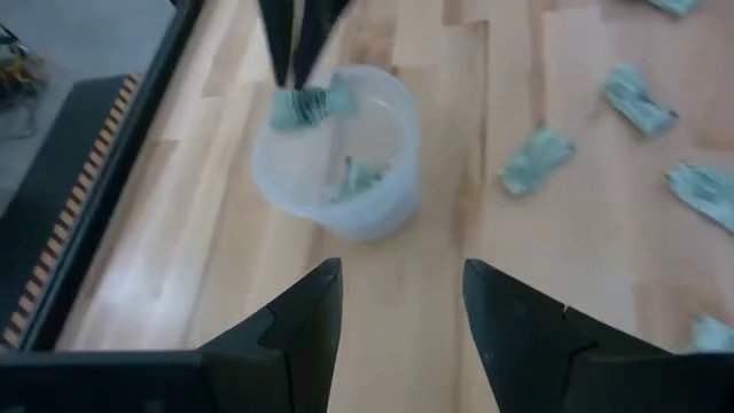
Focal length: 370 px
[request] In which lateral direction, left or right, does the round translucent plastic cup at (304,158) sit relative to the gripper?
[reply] left
